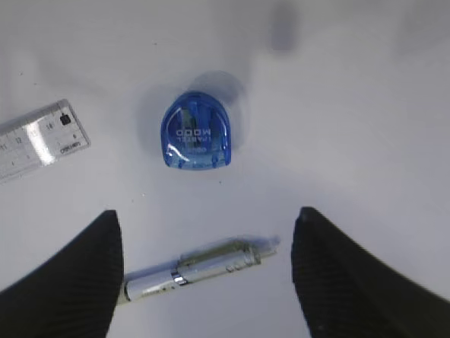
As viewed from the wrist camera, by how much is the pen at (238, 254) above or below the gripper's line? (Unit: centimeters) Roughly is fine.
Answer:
8 down
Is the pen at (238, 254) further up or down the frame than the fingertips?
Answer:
down
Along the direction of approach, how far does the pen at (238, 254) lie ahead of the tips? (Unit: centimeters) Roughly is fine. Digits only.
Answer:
7
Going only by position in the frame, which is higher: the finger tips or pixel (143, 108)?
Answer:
pixel (143, 108)
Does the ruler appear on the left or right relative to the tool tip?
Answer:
left
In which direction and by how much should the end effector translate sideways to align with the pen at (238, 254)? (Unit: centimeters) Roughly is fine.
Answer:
2 right
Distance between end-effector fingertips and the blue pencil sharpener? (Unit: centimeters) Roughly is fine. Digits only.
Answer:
8
